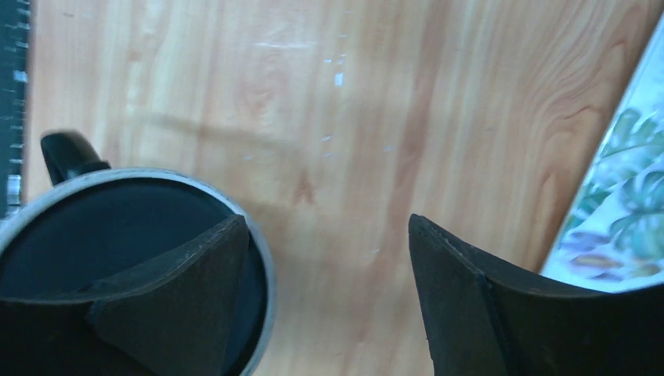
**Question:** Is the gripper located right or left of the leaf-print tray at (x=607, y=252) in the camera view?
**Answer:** left

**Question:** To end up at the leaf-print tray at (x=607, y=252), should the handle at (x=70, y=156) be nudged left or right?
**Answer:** right

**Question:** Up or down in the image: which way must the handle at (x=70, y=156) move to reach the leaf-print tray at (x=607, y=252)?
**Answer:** down

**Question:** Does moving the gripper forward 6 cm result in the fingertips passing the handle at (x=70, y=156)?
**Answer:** yep

